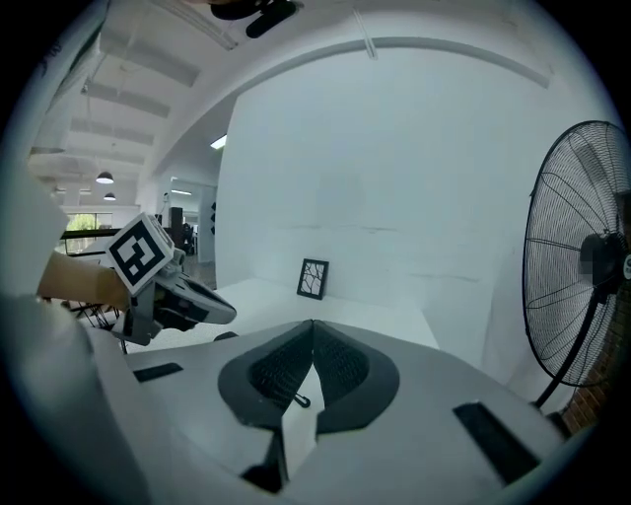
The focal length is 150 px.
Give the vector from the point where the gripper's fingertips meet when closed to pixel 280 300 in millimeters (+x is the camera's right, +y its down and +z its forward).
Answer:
(-124, 145, 442)

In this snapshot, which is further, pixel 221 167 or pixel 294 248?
pixel 221 167

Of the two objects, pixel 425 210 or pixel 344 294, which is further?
pixel 344 294

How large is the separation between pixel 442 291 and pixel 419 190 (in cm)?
36.7

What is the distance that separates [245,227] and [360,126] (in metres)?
0.76

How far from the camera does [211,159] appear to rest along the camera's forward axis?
331.2 cm

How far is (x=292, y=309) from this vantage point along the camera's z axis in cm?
49.2

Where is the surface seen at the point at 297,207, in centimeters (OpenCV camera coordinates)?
(-7.7, -18.5, 64.7)

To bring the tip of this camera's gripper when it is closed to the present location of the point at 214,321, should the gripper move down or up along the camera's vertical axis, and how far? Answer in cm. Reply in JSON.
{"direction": "down", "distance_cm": 5.0}

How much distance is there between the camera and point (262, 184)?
72.7 centimetres

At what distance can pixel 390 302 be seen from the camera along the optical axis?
1.657ft

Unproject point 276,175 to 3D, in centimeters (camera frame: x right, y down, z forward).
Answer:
(-18.9, -36.9, 68.6)

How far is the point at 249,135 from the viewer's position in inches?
30.06

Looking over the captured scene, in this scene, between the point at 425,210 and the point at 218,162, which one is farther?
the point at 218,162

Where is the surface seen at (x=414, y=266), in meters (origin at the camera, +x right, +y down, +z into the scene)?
(0.354, 0.063, 0.467)

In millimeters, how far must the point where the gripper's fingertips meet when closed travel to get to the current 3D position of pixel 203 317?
157

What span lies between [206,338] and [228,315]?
0.21 meters

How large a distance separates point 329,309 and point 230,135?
1.30m

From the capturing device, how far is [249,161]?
76.3cm

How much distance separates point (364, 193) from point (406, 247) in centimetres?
24.9

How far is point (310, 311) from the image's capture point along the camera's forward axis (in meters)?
0.49

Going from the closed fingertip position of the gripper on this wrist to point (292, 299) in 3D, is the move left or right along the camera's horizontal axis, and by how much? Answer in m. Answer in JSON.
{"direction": "left", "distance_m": 0.080}

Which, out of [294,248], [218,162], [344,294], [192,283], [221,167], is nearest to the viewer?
[192,283]

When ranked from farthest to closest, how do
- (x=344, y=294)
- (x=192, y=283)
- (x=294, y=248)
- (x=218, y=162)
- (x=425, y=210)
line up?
(x=218, y=162) → (x=294, y=248) → (x=344, y=294) → (x=425, y=210) → (x=192, y=283)

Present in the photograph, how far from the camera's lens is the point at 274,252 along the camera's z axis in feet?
2.33

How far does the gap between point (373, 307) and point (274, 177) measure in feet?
2.42

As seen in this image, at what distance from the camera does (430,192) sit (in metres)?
0.42
